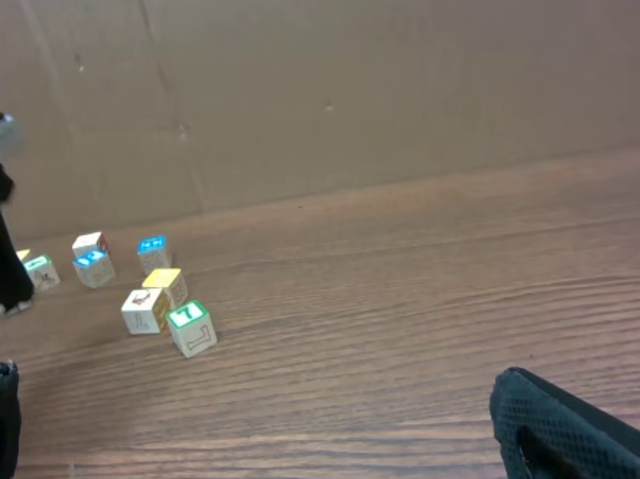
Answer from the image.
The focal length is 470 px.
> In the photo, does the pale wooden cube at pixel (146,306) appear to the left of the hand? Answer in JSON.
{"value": true}
